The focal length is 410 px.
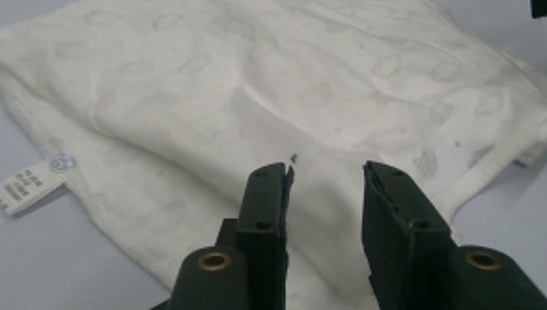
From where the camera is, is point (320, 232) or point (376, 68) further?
point (376, 68)

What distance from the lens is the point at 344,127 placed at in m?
0.199

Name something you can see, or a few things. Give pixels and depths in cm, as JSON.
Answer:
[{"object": "cloth", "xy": [262, 71], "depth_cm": 22.2}]

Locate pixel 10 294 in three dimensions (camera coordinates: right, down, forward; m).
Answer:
(-0.093, 0.049, 0.142)

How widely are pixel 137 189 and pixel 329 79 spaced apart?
11.3 cm

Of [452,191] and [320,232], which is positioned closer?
[320,232]

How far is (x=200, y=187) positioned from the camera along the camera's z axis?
0.180m

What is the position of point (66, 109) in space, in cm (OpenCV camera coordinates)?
(-10.5, -2.3, 20.8)

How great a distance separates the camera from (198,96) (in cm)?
21.7

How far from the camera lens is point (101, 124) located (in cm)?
20.2

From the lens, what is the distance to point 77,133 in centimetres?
19.7

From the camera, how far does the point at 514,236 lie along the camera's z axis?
175 mm

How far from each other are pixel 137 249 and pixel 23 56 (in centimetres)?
14.8

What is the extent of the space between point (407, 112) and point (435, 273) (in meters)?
0.161

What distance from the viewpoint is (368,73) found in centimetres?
24.2

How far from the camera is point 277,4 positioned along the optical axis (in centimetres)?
27.5

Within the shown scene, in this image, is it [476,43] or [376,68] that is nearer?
[376,68]

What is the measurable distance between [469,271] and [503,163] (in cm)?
16.4
